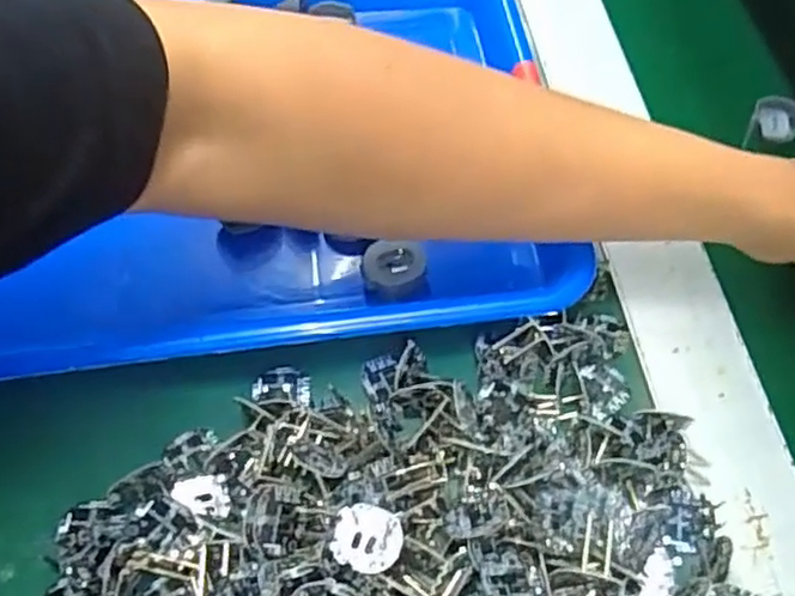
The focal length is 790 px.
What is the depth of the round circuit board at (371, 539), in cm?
28.2
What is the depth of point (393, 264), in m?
0.352
